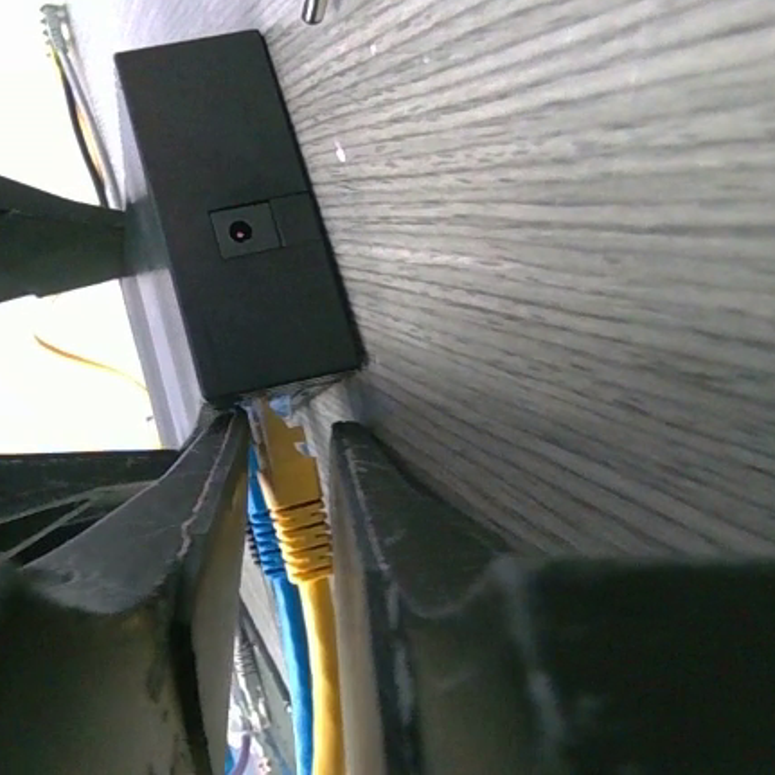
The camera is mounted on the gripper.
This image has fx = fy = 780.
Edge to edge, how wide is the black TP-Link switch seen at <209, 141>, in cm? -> I'd estimate 2.8 cm.
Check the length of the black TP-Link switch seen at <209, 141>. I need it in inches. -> Somewhere around 2.7 in.
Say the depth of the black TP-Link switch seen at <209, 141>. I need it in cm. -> I'd estimate 14.1 cm.
